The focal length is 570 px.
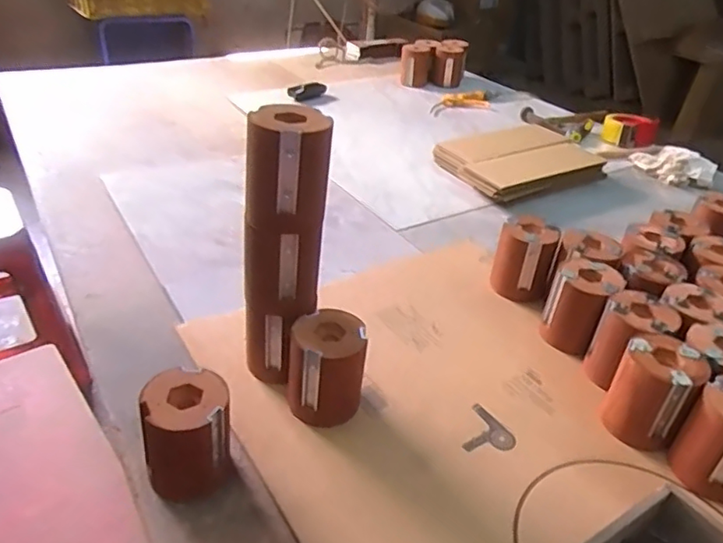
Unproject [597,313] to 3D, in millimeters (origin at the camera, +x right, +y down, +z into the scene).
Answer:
(285, 51, 702)

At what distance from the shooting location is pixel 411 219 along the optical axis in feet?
3.32

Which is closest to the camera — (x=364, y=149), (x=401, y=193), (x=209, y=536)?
(x=209, y=536)

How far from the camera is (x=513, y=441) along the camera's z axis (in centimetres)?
62.2

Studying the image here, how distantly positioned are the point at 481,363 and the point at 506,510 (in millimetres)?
204

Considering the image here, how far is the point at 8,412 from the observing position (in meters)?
0.90

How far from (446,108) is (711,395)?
1115 millimetres

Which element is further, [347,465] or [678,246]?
[678,246]

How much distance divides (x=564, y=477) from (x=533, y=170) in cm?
73.2

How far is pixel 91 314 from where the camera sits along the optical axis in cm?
76.1

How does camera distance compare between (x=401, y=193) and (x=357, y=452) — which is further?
(x=401, y=193)

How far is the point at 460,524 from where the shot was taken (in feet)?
1.75

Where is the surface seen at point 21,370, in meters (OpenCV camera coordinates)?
(-0.580, 0.169, 0.962)

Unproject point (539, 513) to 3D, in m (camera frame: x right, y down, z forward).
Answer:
(0.169, 0.230, 0.546)

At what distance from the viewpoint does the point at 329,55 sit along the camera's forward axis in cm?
191.4

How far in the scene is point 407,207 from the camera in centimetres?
104.8

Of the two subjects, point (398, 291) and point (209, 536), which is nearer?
point (209, 536)

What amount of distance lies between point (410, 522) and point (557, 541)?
13.3 cm

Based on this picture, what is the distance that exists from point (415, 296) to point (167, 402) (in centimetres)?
39.8

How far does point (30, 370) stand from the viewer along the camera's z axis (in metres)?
0.97

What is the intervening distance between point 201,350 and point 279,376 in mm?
105

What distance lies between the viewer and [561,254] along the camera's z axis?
782mm

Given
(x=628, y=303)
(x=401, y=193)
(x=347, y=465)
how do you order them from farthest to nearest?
(x=401, y=193) > (x=628, y=303) > (x=347, y=465)
